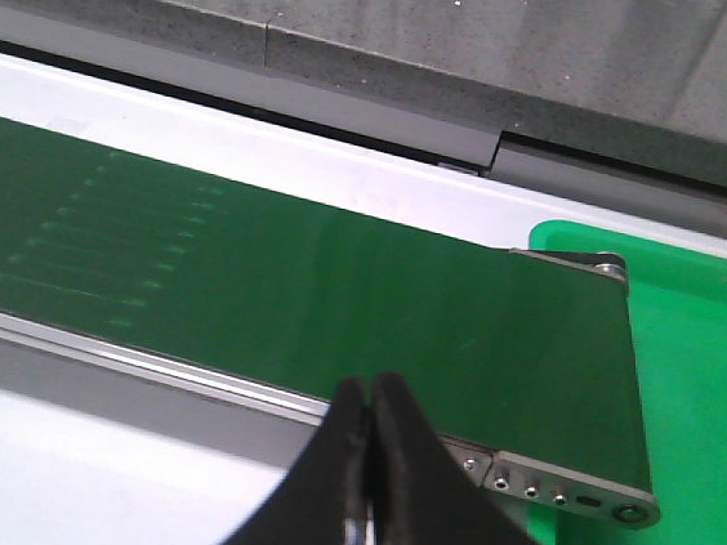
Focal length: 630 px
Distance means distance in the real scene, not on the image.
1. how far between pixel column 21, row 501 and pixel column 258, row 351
13.6 cm
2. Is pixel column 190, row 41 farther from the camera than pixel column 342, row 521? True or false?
True
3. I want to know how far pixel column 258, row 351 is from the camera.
32.3 cm
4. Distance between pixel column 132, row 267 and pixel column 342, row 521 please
30.6 cm
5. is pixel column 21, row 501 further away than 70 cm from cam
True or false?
False
